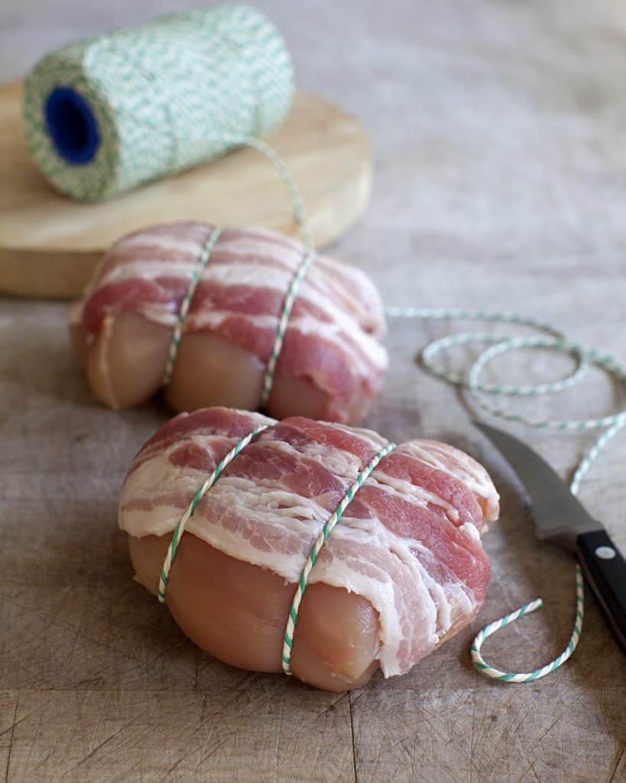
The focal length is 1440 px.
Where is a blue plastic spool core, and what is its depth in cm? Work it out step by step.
Location: (71, 126)
Edges: (58, 87), (85, 163)
Size in pixels = √((85 − 58)² + (163 − 87)²) = 81 px
Real size ≈ 3.7 cm
Depth = focal length × real size / size in pixels = 1440 × 3.7 / 81 = 65.8 cm
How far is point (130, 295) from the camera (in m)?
0.546
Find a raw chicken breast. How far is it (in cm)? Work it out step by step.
Location: (278, 524)
Edges: (122, 505), (488, 577)
Size in pixels = √((488 − 122)² + (577 − 505)²) = 373 px
Real size ≈ 11.6 cm
Depth = focal length × real size / size in pixels = 1440 × 11.6 / 373 = 44.8 cm
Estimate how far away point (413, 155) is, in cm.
79.2
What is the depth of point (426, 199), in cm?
74.1
